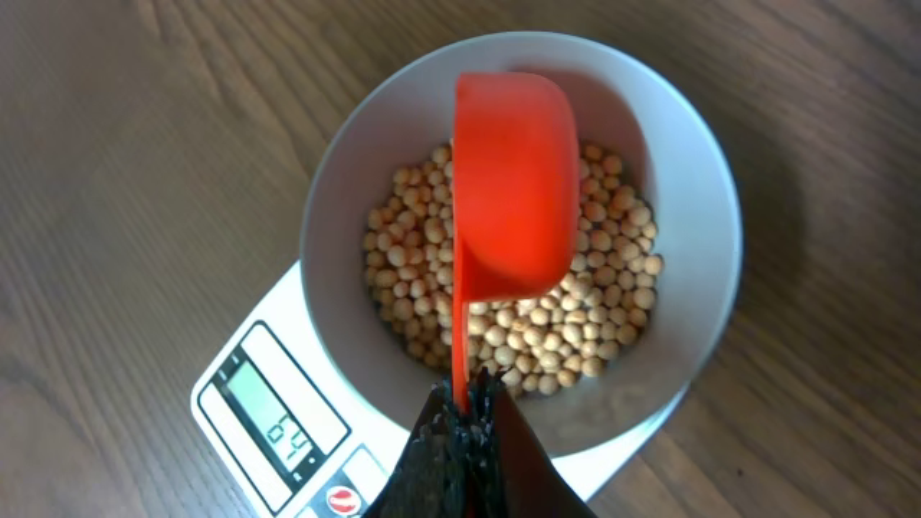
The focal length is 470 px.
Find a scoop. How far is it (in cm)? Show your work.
Position in the image: (515, 144)
Edge pixels: (456, 241), (575, 242)
Span in the image = √((575 − 456)² + (242 − 241)²) = 119 px
True span ≈ 2.8 cm
Depth = focal length × true span / span in the image = 470 × 2.8 / 119 = 11.1 cm
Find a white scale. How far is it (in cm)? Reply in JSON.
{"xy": [308, 445], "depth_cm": 19.8}
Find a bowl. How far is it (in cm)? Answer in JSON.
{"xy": [638, 117], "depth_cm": 13.5}
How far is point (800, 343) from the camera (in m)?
0.176
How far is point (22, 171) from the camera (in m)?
0.301
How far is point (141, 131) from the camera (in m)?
0.280
